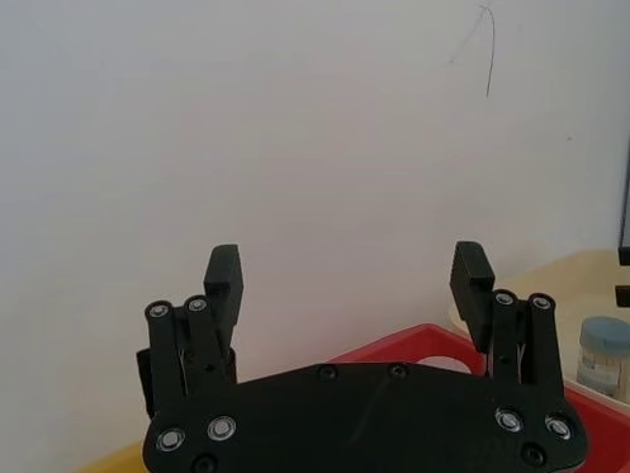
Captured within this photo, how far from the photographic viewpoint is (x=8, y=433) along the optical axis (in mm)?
404

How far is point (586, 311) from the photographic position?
0.677 m

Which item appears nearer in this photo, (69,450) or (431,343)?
(69,450)

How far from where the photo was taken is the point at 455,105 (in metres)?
0.608

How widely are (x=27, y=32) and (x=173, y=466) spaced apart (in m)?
0.364

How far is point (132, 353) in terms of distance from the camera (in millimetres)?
445

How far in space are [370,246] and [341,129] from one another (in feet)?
0.457

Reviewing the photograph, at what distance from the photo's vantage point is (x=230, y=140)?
0.455m

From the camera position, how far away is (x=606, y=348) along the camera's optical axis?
448 mm

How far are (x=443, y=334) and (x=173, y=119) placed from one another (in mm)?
332

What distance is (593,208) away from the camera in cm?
84.8

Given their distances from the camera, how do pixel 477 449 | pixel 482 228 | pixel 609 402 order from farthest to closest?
pixel 482 228 → pixel 609 402 → pixel 477 449

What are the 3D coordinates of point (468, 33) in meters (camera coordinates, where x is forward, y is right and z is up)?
(0.596, 0.189, 0.250)

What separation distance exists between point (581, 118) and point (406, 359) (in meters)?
0.527

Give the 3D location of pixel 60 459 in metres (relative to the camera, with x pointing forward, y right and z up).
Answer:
(0.430, -0.210, -0.185)

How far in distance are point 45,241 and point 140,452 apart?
0.172 meters

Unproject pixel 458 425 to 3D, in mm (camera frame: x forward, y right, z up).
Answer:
(100, 29, -38)

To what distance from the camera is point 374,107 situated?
0.539 m

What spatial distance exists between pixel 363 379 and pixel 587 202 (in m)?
0.857

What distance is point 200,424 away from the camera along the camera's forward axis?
0.344ft

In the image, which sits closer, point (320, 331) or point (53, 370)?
point (53, 370)

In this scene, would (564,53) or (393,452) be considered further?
(564,53)

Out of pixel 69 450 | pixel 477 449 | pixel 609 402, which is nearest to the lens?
pixel 477 449
